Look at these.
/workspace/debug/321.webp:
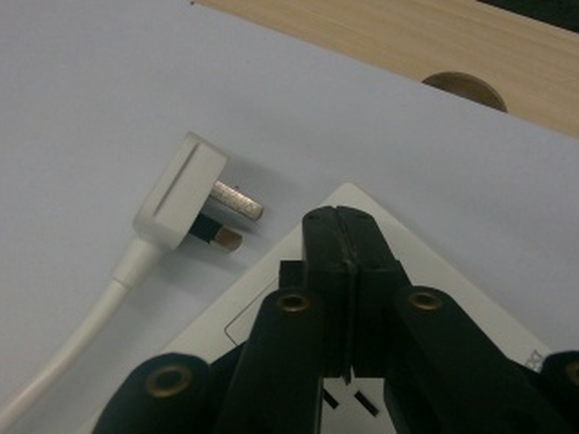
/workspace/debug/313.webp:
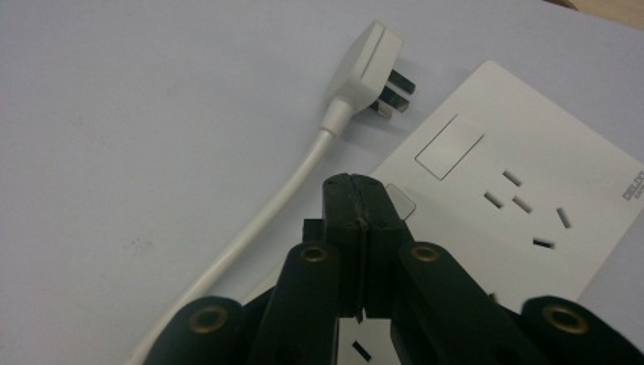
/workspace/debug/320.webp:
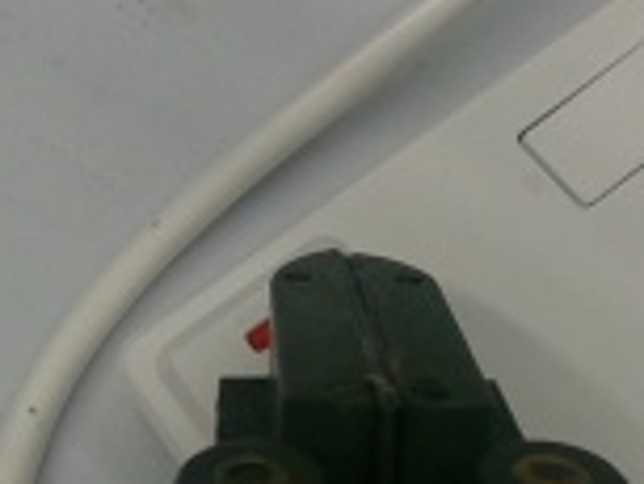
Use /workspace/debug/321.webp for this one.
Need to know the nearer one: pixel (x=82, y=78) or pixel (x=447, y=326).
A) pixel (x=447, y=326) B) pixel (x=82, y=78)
A

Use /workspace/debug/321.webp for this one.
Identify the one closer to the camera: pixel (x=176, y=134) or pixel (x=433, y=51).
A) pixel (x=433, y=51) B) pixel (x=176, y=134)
B

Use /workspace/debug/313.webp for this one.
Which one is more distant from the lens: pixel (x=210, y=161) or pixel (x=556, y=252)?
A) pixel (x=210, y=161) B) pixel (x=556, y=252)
A

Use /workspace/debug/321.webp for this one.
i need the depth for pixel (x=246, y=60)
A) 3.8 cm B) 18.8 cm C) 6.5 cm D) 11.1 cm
B

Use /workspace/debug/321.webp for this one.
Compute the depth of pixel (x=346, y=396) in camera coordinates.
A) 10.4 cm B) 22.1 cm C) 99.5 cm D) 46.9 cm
A

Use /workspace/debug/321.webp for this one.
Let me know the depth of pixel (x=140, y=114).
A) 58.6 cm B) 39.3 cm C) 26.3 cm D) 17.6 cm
D

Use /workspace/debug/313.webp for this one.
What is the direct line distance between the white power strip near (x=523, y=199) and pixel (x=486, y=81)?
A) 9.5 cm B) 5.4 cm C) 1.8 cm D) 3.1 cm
B

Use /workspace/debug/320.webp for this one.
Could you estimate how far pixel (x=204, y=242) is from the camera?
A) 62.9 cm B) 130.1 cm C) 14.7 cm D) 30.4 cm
C

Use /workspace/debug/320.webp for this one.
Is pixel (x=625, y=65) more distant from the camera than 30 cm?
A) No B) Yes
A

